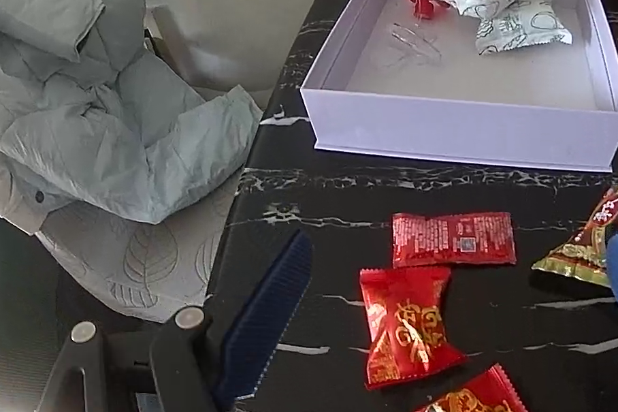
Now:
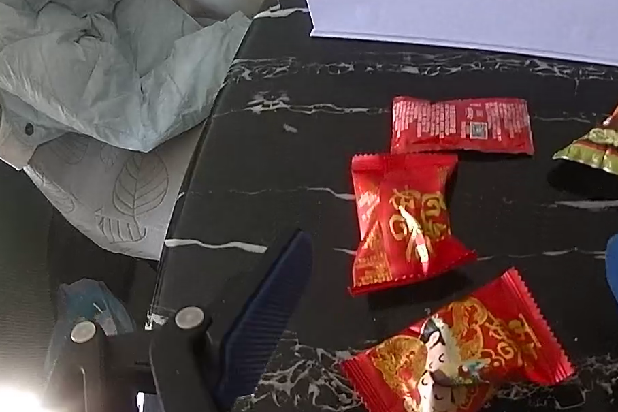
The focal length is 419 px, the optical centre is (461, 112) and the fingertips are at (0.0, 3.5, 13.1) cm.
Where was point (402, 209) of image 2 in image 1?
[406, 322]
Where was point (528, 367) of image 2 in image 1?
out of view
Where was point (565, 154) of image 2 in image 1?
[542, 266]
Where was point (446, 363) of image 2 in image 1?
out of view
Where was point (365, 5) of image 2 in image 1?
[363, 127]
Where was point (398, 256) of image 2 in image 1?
[404, 358]
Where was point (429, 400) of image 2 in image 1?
out of view
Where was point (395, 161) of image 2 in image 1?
[397, 274]
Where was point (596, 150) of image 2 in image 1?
[568, 263]
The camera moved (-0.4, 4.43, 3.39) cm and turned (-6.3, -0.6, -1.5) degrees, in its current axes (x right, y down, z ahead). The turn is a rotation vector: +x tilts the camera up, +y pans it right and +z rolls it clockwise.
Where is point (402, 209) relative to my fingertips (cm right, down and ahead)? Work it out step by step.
In image 1: (406, 322)
Lens distortion: too large to triangulate
Estimated depth ≈ 17.2 cm
Right of the camera = (x - centre x) · depth / focal length = (402 - 461) · 17.2 / 419 = -2.4 cm
Down from the camera = (y - centre y) · depth / focal length = (209 - 112) · 17.2 / 419 = 4.0 cm
Offset = (right, down, depth) - fingertips = (-2.4, 4.0, 17.2) - (0.0, 3.5, 13.1) = (-2.4, 0.5, 4.1) cm
Would closing now pinch that exact spot? no
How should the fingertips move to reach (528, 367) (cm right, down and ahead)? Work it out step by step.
In image 1: out of view, so can't triangulate
Estimated depth ≈ 13.5 cm
Right of the camera ≈ 2.5 cm
Down from the camera ≈ 9.6 cm
Offset = (right, down, depth) - fingertips = (2.5, 9.6, 13.5) - (0.0, 3.5, 13.1) = (2.5, 6.1, 0.4) cm
Would closing now pinch that exact spot? no
